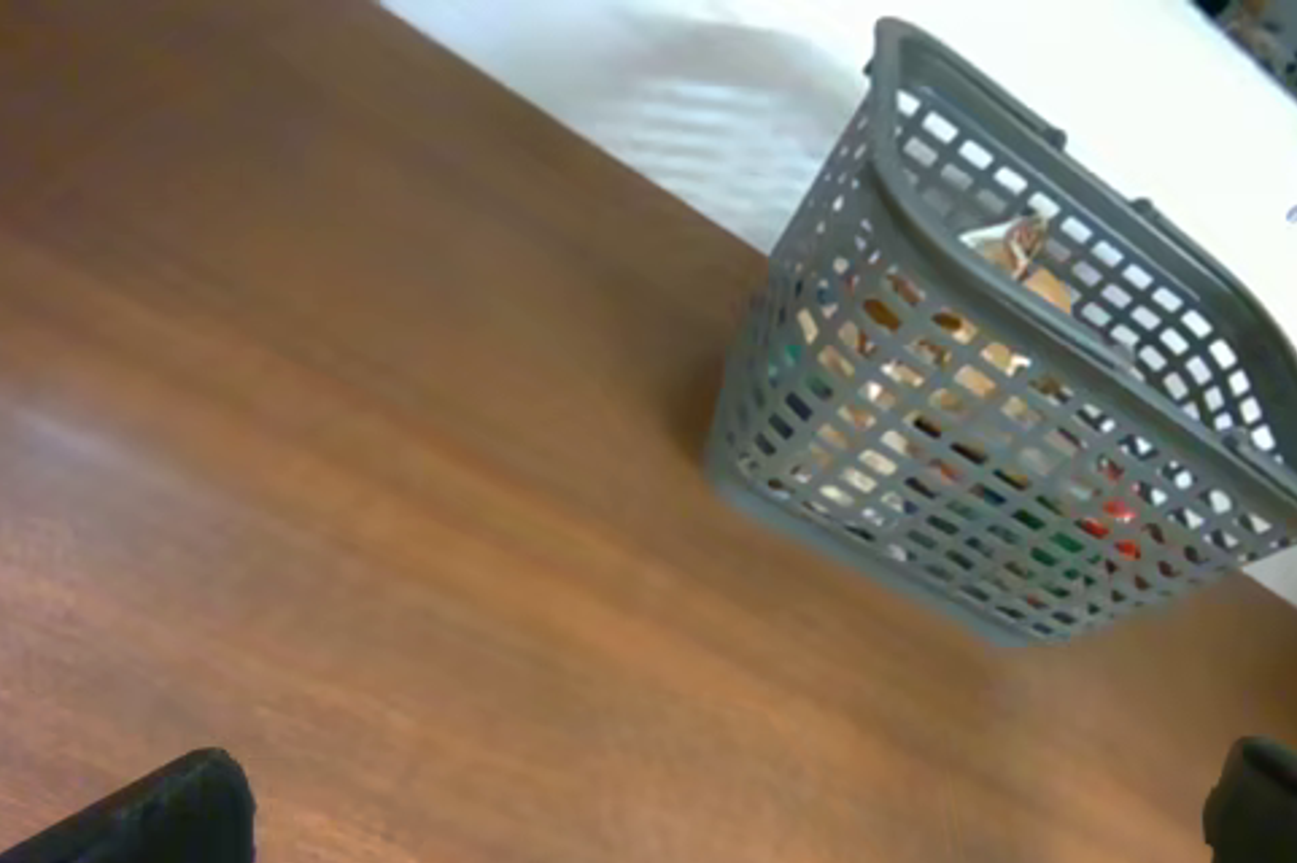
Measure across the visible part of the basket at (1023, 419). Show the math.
Real span ≈ 35.7 cm
Opposite edges: (958, 613), (1161, 220)
Span in the image = √((1161 − 958)² + (613 − 220)²) = 442 px
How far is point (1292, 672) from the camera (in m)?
1.034
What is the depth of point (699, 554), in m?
0.609
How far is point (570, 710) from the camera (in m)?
0.487
